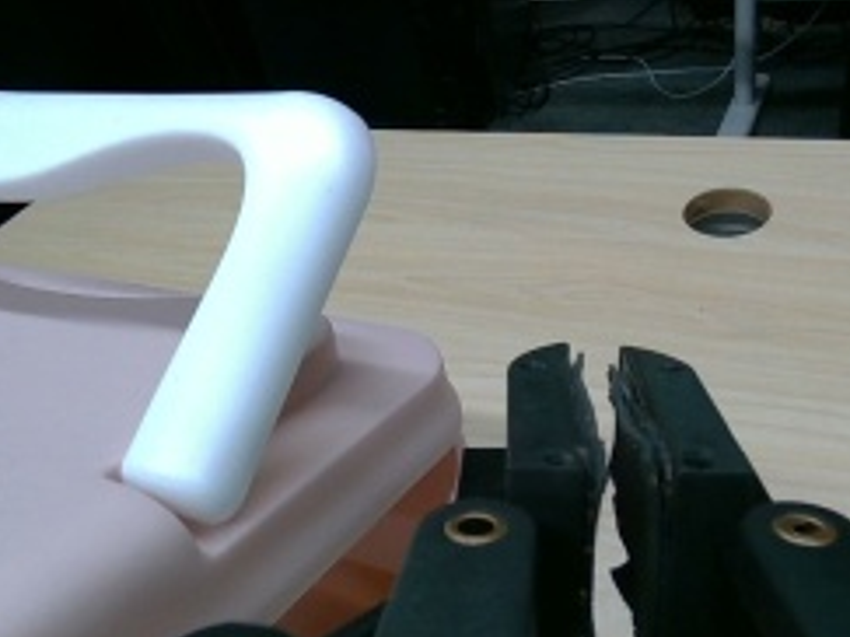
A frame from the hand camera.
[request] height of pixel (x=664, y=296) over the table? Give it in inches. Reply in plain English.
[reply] Measured up from the table, pixel (x=664, y=296) is at 0.0 inches.
